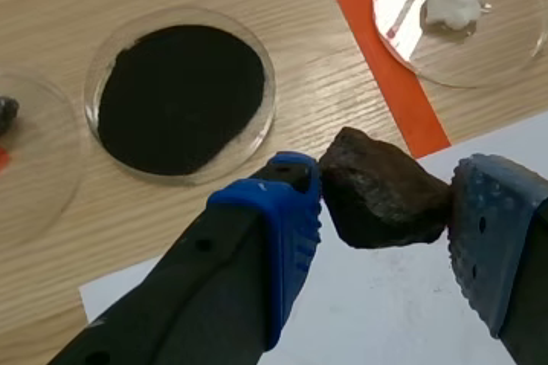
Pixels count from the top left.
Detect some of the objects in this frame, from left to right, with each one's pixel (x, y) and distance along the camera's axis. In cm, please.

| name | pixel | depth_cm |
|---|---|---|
| black powder | [174, 98] | 28.5 |
| clear petri dish | [235, 151] | 27.9 |
| gray rock | [374, 194] | 14.1 |

